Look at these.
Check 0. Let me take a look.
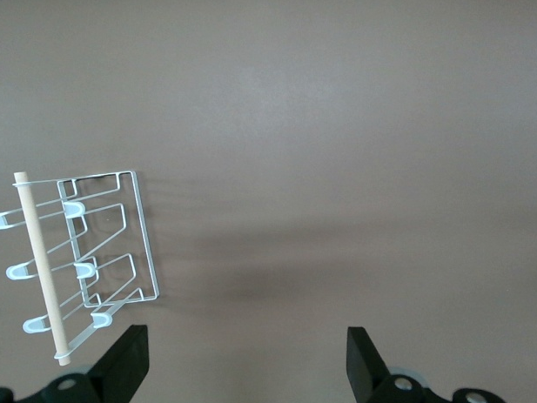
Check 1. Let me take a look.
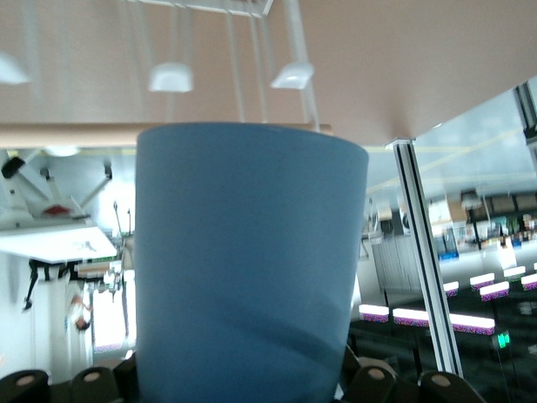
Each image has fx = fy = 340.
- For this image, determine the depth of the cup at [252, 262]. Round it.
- about 9 cm
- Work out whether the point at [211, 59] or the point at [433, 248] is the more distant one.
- the point at [433, 248]
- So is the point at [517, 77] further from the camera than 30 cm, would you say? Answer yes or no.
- yes
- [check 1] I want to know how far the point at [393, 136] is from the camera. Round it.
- about 83 cm
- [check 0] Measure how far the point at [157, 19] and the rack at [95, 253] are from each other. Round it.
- about 40 cm
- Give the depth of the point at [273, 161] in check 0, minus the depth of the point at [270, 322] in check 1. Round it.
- 46 cm
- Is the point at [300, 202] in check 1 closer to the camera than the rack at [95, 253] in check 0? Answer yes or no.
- yes
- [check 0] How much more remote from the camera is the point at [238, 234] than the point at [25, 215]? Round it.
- about 17 cm
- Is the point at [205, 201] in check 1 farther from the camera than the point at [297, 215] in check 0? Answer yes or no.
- no
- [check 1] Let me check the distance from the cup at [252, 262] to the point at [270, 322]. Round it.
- about 2 cm
